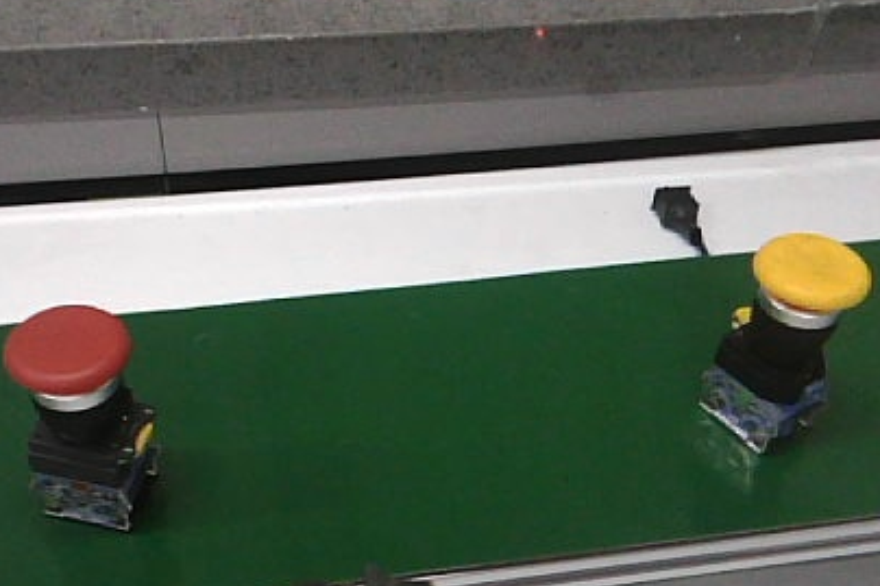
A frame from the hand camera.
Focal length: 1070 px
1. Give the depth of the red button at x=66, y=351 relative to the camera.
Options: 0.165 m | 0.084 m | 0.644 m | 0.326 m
0.326 m
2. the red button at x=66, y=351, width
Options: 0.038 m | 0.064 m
0.038 m
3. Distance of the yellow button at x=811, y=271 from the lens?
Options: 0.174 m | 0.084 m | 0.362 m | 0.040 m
0.362 m
